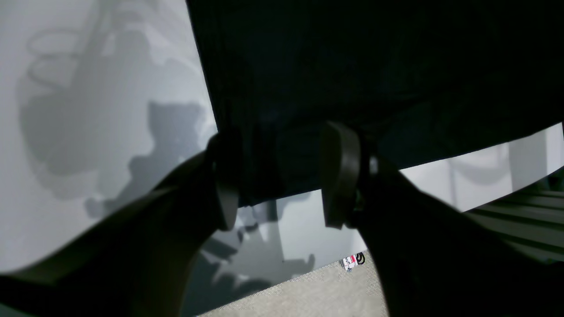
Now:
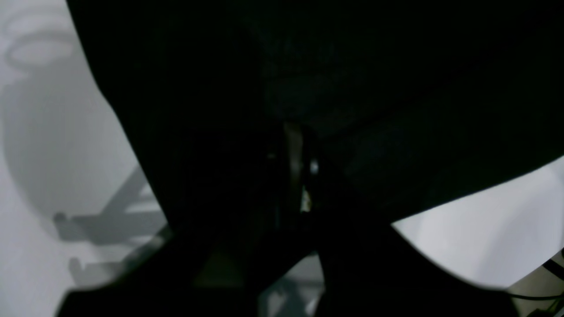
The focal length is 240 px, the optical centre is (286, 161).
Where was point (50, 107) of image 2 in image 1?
[166, 106]
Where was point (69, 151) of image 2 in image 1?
[171, 129]
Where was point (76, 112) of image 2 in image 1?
[179, 110]
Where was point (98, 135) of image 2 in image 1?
[188, 122]
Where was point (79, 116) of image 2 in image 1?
[180, 112]
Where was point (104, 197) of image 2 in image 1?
[184, 155]
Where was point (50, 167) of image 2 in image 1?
[158, 137]
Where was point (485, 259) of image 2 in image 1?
hidden
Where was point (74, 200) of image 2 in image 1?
[167, 156]
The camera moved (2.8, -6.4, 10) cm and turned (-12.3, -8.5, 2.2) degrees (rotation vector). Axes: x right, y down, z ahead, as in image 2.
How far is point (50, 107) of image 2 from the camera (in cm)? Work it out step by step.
Match in image 1: (166, 106)
Lens distortion: small
With the camera's turn undone = (166, 106) rotated by (12.3, 8.5, -2.2) degrees = (198, 58)
Shift in x = 198 − 50 = 148 px
Pixels from centre = 198 − 286 = -88 px
Depth = (focal length × move right − pixels from centre × move ahead) ÷ shift = (240 × 2.8 − (-88) × 10) ÷ 148 = (672 − (-880)) ÷ 148 = 1552 ÷ 148 = 10.5 cm
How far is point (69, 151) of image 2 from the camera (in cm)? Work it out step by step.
Match in image 1: (171, 129)
Lens distortion: small
With the camera's turn undone = (171, 129) rotated by (12.3, 8.5, -2.2) degrees = (206, 82)
Shift in x = 206 − 69 = 137 px
Pixels from centre = 206 − 286 = -80 px
Depth = (focal length × move right − pixels from centre × move ahead) ÷ shift = (240 × 2.8 − (-80) × 10) ÷ 137 = (672 − (-800)) ÷ 137 = 1472 ÷ 137 = 10.7 cm
